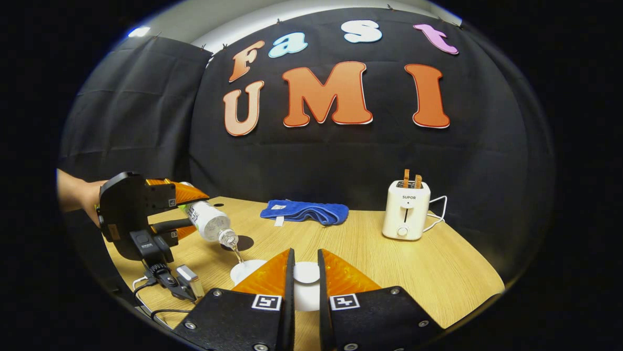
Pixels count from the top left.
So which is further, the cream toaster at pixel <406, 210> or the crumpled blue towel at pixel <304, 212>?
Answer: The crumpled blue towel
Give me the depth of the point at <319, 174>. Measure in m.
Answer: Approximately 0.676 m
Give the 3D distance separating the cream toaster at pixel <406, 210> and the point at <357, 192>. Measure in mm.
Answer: Approximately 279 mm
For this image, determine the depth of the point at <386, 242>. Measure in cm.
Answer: Approximately 39.1 cm
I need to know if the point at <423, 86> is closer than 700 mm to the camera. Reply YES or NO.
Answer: YES
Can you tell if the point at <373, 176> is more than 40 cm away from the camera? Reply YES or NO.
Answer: YES
